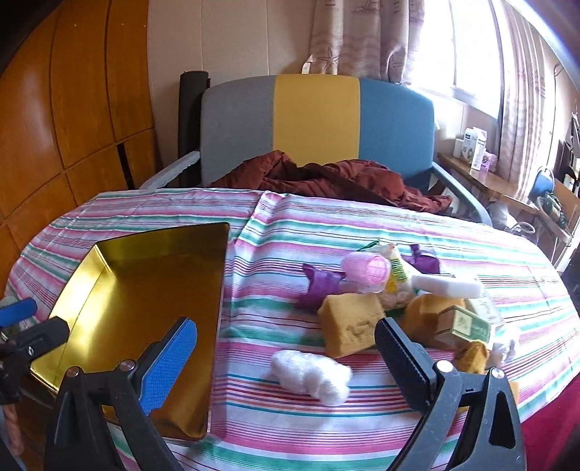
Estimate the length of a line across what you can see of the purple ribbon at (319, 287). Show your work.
Real span ≈ 4.9 cm
Endpoints: (315, 310), (323, 270)
Apparent span = √((323 − 315)² + (310 − 270)²) = 41 px
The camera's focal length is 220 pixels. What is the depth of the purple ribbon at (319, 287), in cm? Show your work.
Depth = focal length × real span / apparent span = 220 × 4.9 / 41 = 26.3 cm
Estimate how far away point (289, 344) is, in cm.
22.5
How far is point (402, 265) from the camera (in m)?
0.269
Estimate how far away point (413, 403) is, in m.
0.060
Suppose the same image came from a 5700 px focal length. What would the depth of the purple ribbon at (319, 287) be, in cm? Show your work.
Depth = focal length × real span / apparent span = 5700 × 4.9 / 41 = 681.2 cm
